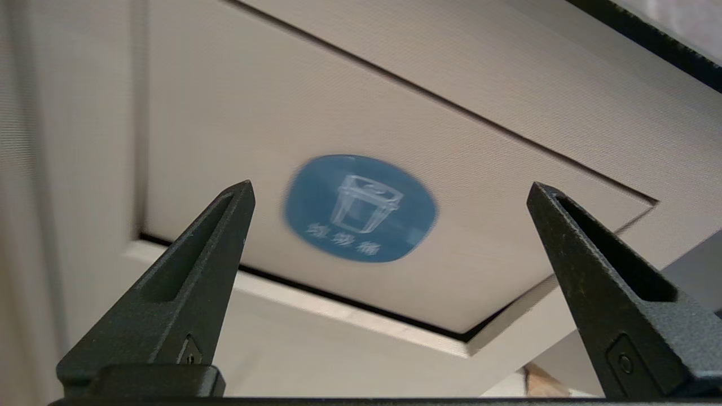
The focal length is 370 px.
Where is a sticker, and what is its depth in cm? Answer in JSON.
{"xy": [359, 206], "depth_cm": 22.3}
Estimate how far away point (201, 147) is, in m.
0.196
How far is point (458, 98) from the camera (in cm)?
17.7
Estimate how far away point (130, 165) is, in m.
0.203
